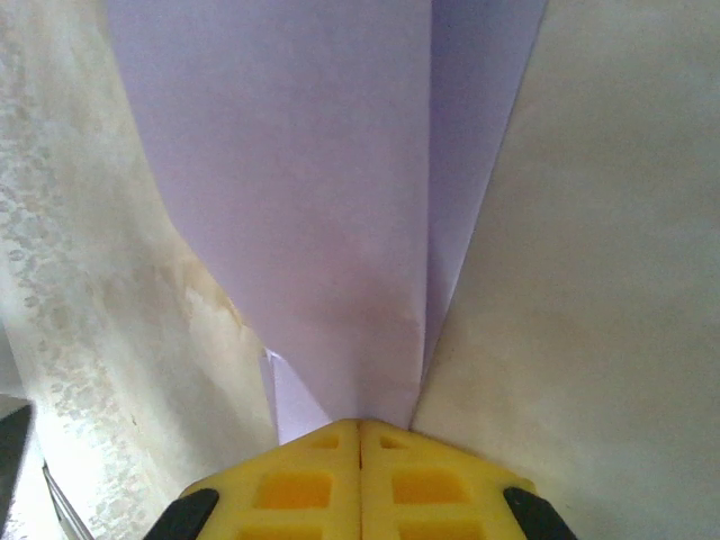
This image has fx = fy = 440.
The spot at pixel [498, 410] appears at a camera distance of 7.0 centimetres.
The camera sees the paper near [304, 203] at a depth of 8.5 centimetres.
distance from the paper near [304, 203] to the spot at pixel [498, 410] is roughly 5.0 centimetres
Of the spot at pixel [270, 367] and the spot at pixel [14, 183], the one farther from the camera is the spot at pixel [14, 183].
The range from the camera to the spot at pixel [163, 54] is 10.6 centimetres.
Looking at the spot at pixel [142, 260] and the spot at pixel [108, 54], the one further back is the spot at pixel [142, 260].
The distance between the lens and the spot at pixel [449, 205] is 6.6 centimetres.
